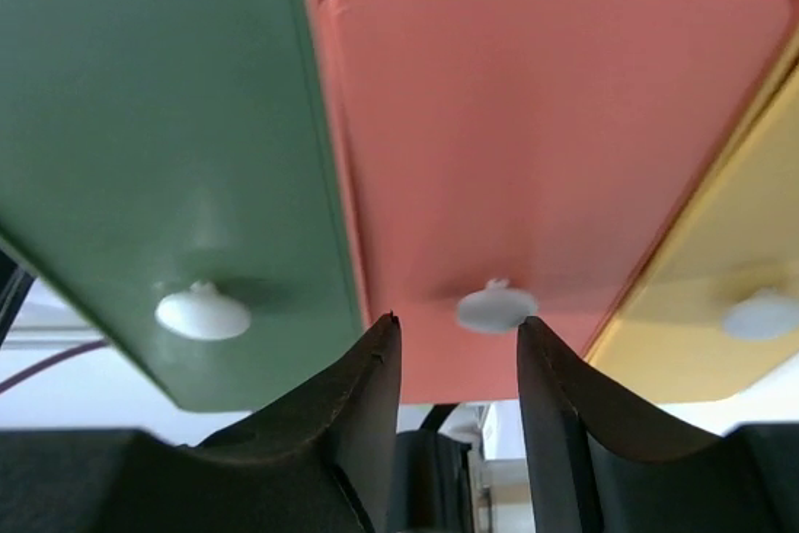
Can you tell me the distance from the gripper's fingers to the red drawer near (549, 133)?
0.065 m
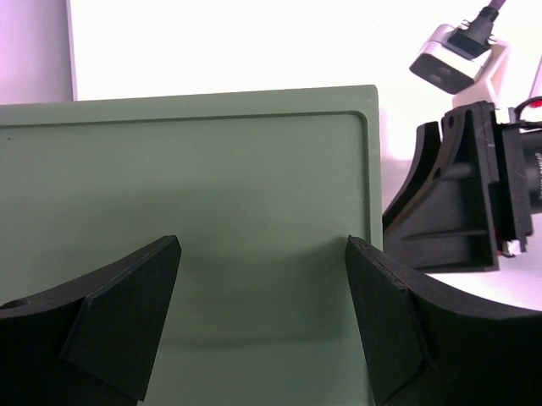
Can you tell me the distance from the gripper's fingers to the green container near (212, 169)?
0.040 m
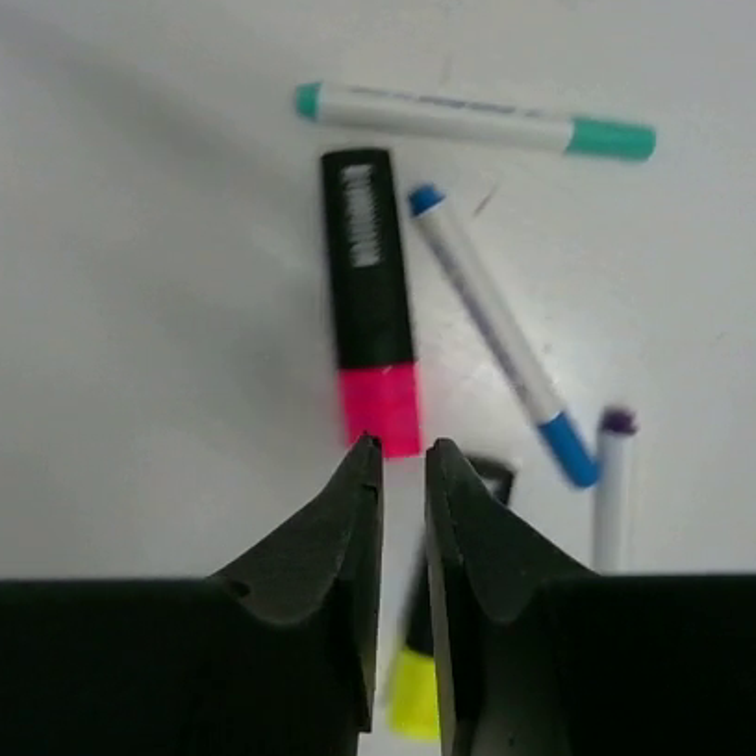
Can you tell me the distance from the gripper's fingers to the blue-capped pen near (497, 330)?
0.115 m
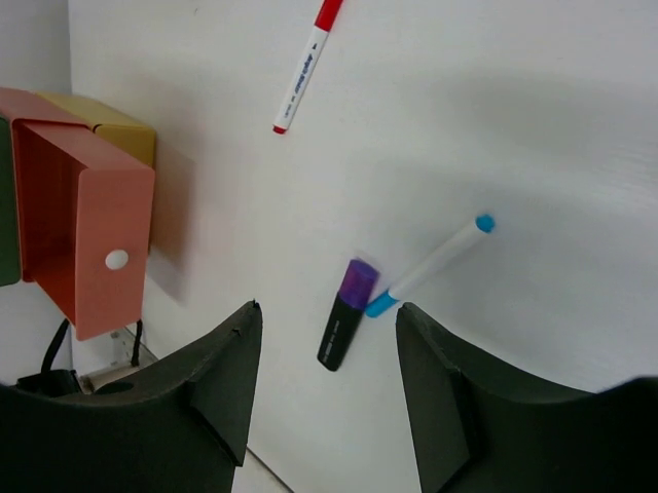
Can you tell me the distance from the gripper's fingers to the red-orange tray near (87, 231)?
0.306 m
